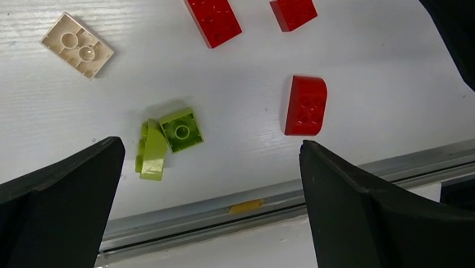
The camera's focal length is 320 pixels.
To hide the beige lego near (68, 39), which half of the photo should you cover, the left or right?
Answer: Left
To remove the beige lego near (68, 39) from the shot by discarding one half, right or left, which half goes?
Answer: Left
